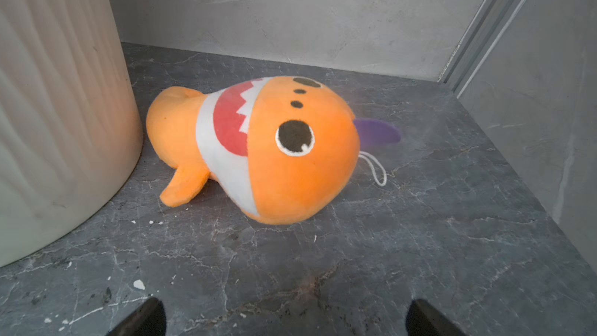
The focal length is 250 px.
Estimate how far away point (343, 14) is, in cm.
39.6
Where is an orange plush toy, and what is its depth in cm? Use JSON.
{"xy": [269, 135], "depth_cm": 15.5}
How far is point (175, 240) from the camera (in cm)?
19.7
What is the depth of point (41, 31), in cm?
12.5
